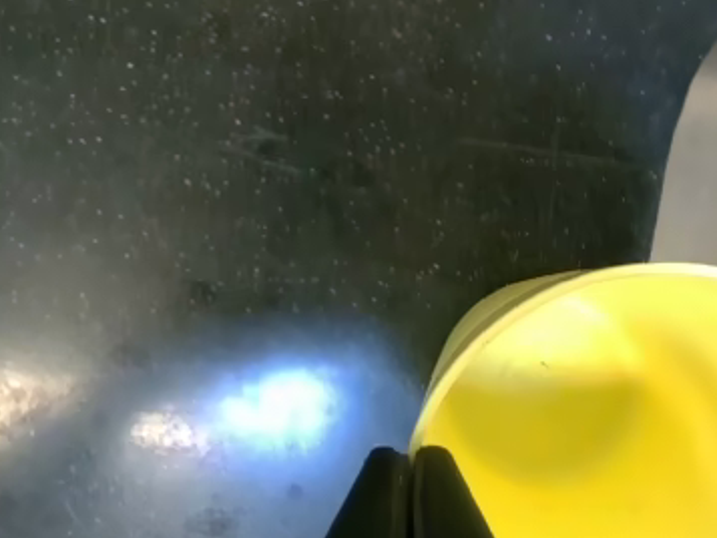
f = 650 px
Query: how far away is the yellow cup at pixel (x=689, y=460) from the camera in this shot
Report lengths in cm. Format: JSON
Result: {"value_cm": 14.9}
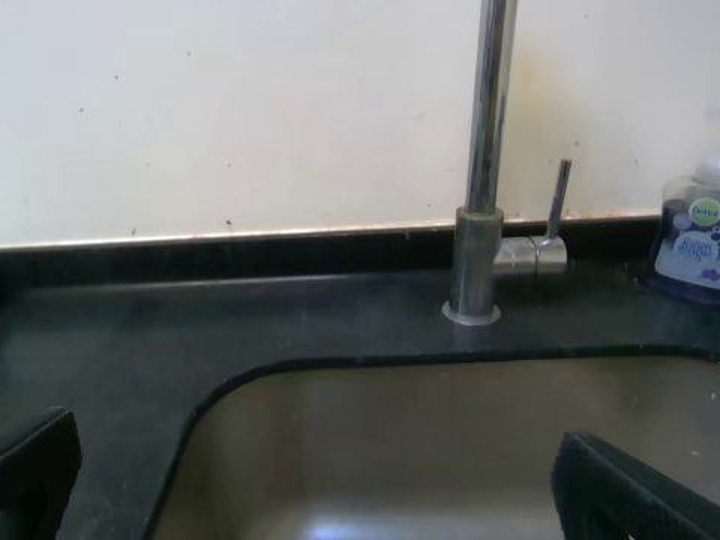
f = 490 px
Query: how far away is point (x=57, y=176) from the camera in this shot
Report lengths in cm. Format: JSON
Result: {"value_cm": 48.4}
